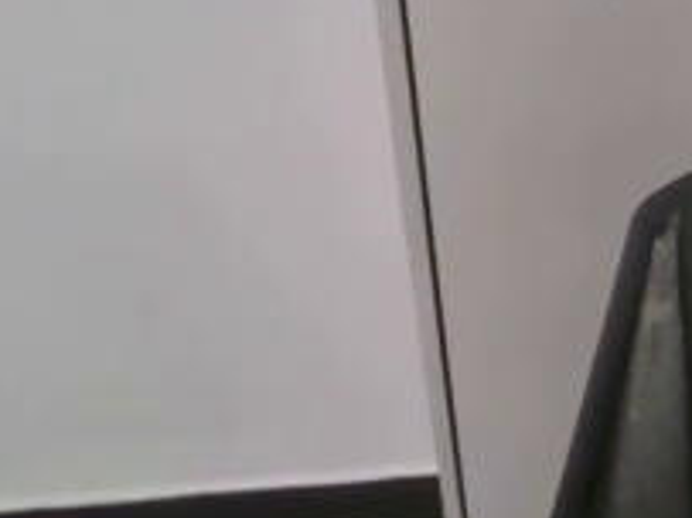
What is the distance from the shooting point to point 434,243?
0.496 meters

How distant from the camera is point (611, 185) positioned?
1.561 feet

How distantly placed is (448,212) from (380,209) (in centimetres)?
34.8

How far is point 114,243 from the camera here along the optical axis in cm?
87.1

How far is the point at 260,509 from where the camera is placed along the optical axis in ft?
3.517

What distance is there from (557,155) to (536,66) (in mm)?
46

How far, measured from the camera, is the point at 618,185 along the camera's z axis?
1.560 feet

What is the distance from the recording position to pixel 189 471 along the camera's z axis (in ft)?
3.447

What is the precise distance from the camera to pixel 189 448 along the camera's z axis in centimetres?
102.9

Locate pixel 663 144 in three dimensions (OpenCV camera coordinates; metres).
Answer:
(0.134, -0.049, 0.460)

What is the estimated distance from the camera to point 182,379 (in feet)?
3.186

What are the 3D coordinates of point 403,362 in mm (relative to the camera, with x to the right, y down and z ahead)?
(51, 84, 938)

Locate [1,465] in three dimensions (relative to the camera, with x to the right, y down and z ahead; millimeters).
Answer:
(-283, 175, 1050)

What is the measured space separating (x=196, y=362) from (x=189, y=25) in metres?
0.314

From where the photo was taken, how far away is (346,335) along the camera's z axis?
0.928 m
